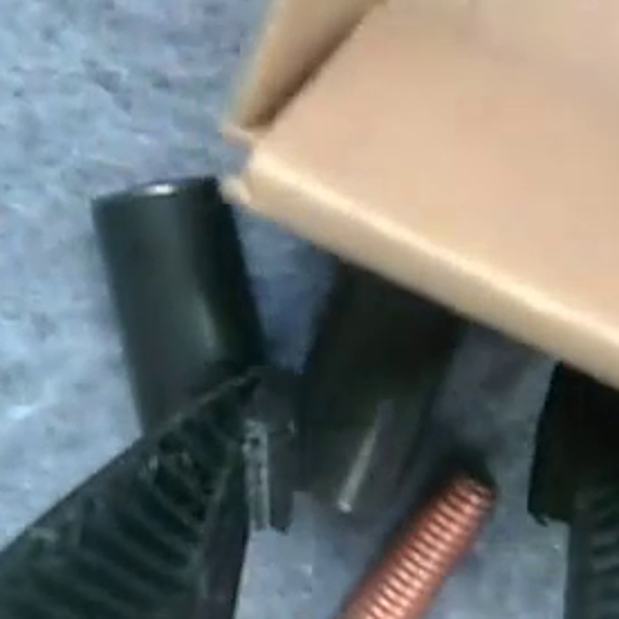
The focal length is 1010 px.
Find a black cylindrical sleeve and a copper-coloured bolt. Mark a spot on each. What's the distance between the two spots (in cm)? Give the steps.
Black cylindrical sleeve: pixel (371, 377), depth ≈ 12.3 cm
Copper-coloured bolt: pixel (389, 579), depth ≈ 13.6 cm
Gap across the image ≈ 2.9 cm
Depth gap = 13.6 - 12.3 = 1.3 cm
Total distance = √(gap across the image² + depth gap²) = √(2.9² + 1.3²) = 3.2 cm
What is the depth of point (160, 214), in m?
0.12
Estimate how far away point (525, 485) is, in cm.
13.9
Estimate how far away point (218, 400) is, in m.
0.11
